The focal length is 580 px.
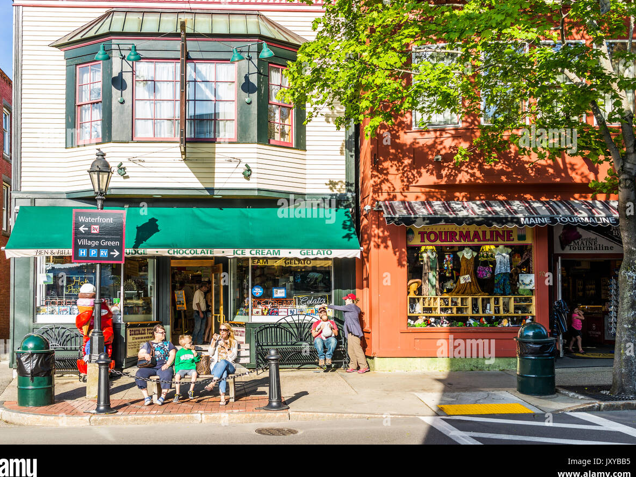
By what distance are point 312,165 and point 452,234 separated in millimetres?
3784

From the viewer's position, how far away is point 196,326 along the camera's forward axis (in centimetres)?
1500

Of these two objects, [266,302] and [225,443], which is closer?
[225,443]

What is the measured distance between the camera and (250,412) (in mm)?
9016

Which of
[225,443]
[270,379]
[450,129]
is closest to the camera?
[225,443]

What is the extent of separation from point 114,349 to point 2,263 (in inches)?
469

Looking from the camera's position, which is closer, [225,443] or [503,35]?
[225,443]

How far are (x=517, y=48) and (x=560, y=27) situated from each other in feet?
2.91

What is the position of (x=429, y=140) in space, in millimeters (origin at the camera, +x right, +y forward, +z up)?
(2568, 13281, 2259)

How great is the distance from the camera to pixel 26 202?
44.3 ft

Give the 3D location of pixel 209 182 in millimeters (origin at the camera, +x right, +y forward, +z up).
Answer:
(-2520, 13380, 1297)

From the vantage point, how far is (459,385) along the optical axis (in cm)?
1138

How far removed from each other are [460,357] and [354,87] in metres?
6.40

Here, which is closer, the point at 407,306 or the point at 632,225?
the point at 632,225

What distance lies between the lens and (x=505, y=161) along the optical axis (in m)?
13.2

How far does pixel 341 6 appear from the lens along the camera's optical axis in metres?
11.5

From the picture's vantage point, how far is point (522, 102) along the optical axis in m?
13.3

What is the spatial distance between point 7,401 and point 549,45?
11.7 m

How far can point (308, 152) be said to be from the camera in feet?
46.7

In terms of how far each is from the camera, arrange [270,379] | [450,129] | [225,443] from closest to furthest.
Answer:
[225,443] → [270,379] → [450,129]

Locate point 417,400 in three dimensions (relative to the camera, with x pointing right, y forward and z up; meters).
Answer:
(1.74, 10.14, -2.82)

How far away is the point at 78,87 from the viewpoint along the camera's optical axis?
13744 millimetres

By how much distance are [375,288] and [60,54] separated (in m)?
9.48
